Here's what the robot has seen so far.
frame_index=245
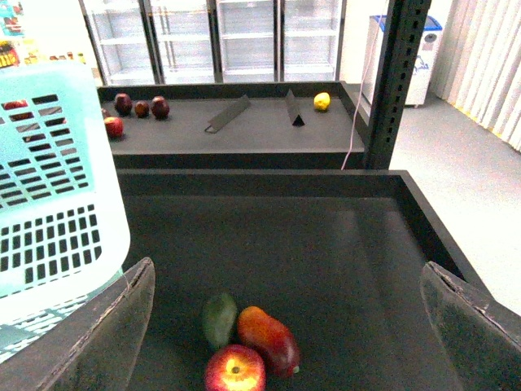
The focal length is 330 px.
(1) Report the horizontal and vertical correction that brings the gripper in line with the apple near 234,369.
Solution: The sideways and vertical offset from the gripper's axis to the apple near 234,369 is 41 millimetres left and 324 millimetres down.
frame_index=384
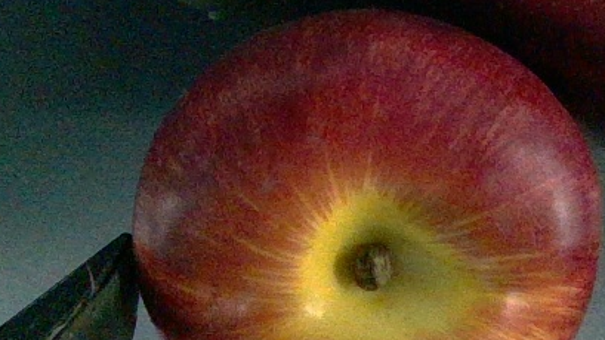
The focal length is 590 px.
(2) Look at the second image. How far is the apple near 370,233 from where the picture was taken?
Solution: The apple near 370,233 appears at a camera distance of 84 millimetres.
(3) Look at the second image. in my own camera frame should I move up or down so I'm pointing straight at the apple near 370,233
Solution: Going by the hand-eye camera, the hand must shift toward the apple near 370,233 up.
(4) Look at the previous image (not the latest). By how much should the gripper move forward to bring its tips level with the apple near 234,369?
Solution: Along the tool axis, the apple near 234,369 sits beyond the tool tip by 171 millimetres.
